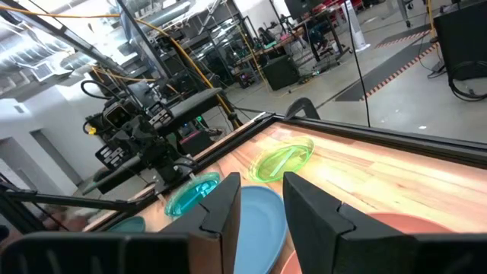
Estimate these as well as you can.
- What vertical offset, in the gripper frame, lies between the blue plate @ 262,214 and the gripper's approach axis? [m]
- 0.198 m down
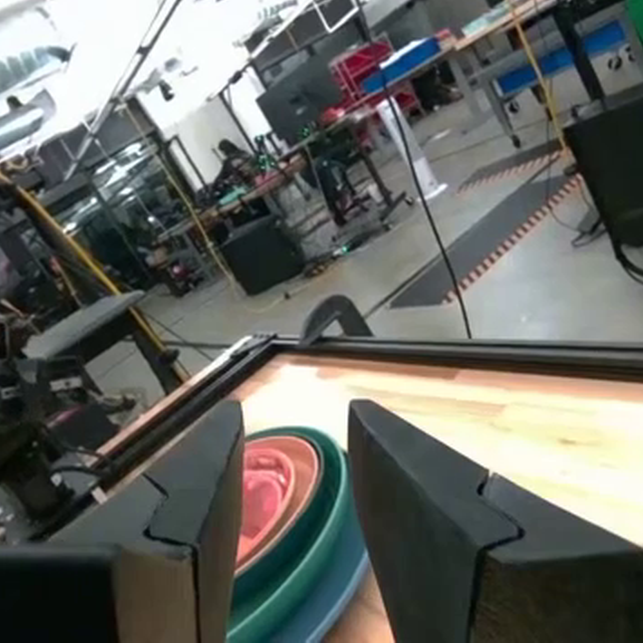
- What vertical offset, in the gripper frame, lies between the pink plate @ 290,450 and the gripper's approach axis? [m]
- 0.213 m down
